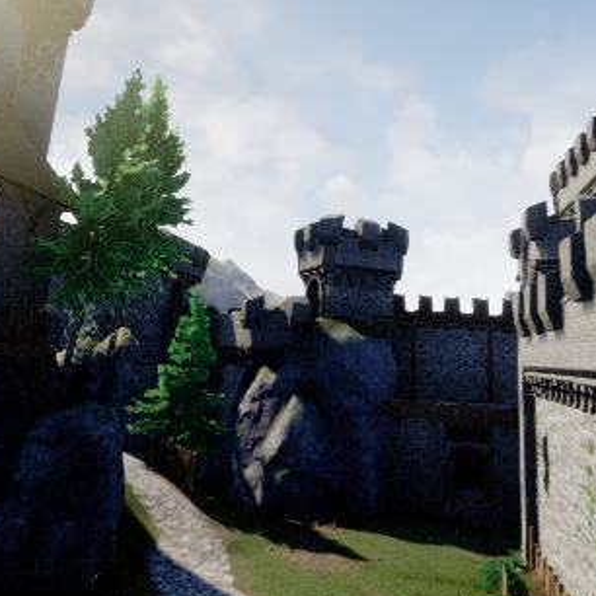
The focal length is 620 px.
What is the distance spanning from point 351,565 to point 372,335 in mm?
15718

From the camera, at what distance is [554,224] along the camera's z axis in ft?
117

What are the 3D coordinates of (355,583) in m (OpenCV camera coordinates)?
(2.28, 10.59, 26.28)

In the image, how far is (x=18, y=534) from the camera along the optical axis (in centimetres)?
2106

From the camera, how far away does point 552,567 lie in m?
25.6

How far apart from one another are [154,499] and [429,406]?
52.6 ft

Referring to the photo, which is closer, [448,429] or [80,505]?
[80,505]

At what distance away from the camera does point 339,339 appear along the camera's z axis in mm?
40508

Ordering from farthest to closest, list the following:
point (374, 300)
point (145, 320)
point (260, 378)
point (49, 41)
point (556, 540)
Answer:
point (145, 320), point (374, 300), point (260, 378), point (49, 41), point (556, 540)

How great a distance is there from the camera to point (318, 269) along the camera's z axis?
44.4 meters

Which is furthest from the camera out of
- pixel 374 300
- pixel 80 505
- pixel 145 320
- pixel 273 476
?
pixel 145 320

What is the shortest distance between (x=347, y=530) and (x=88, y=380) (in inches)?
576

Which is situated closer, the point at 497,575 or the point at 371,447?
the point at 497,575

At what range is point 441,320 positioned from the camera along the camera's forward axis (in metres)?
46.2

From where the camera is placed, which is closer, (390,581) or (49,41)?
(390,581)

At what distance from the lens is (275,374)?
4036cm

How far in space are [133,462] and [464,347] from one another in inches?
901

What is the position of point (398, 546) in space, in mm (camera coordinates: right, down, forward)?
(4627, 10874, 30690)

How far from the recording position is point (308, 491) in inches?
1395

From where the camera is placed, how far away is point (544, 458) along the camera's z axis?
26617 millimetres

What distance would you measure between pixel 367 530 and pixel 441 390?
47.3 feet

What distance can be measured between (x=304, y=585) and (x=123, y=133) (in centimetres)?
1882

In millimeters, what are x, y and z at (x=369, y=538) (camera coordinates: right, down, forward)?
(3410, 10866, 31663)
